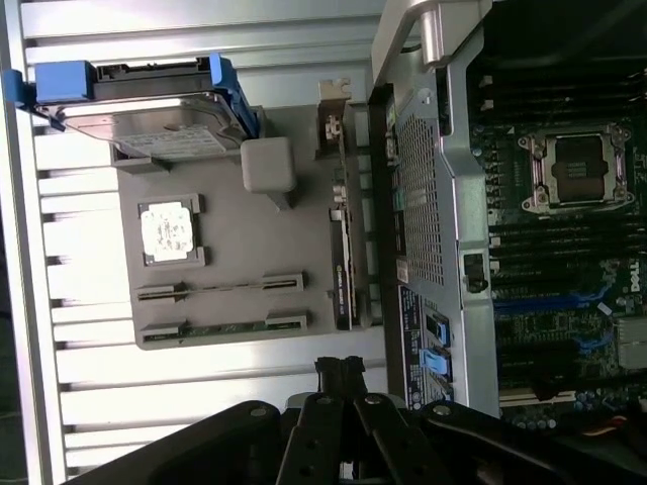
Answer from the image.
Estimate the camera's range to the spot at pixel x=552, y=321. Report lengths in cm. Just the number.
35.7
The spot at pixel x=441, y=175 from the spot at pixel x=126, y=62, distance? Report lengths in cm. Just the number.
31.4
Estimate the distance from the camera to the spot at pixel x=467, y=62. Report lengths in cm. Just the number.
21.5
How far apart are the spot at pixel x=316, y=25 and the spot at pixel x=552, y=321 in real space, point to point? Report lengths in cm. Just the number.
34.6
Quick one: depth of the spot at pixel x=316, y=25? Report lengths in cm. Just the number.
36.6
